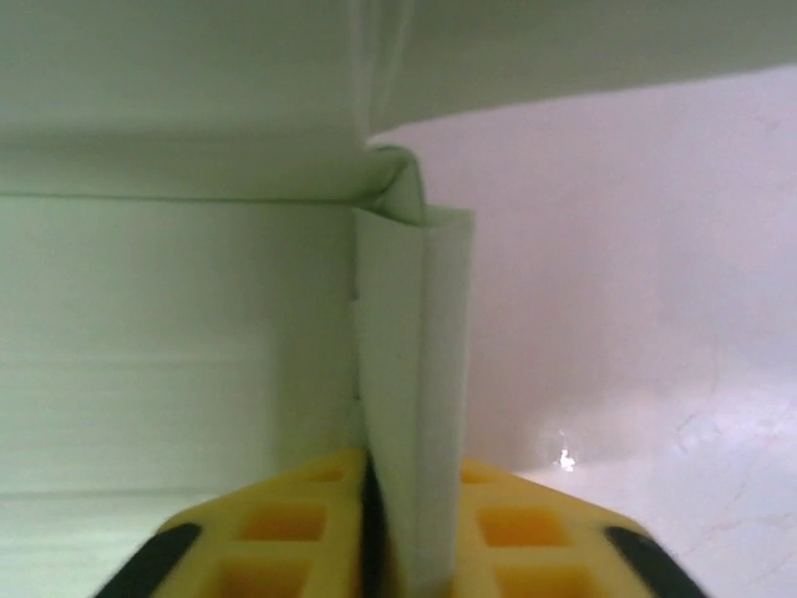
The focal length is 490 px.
**Question:** To drag the paper box at (231, 277) away from the centre of the photo, which way should it be pulled, right or left? Format: JSON
**Answer:** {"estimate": "left"}

**Question:** If a marble started at the lid at (147, 99) and rolled straight toward the left edge of the photo, would it cross the photo's centre line? Format: JSON
**Answer:** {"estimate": "no"}

